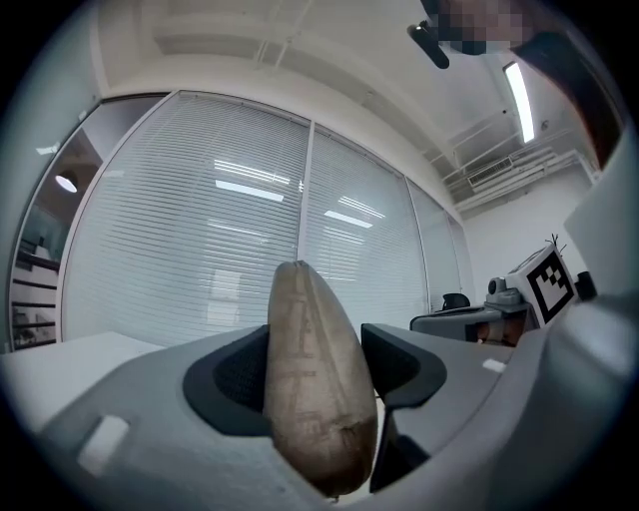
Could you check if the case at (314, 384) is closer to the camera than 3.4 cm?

No.

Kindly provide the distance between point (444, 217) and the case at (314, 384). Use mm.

They're about 2573 mm apart.

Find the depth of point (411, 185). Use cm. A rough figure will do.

Depth: 144 cm.

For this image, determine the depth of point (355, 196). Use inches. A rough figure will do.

About 37 in.

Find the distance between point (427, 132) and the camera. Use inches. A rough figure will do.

It's roughly 63 in from the lens.

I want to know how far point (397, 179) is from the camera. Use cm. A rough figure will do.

Around 132 cm.

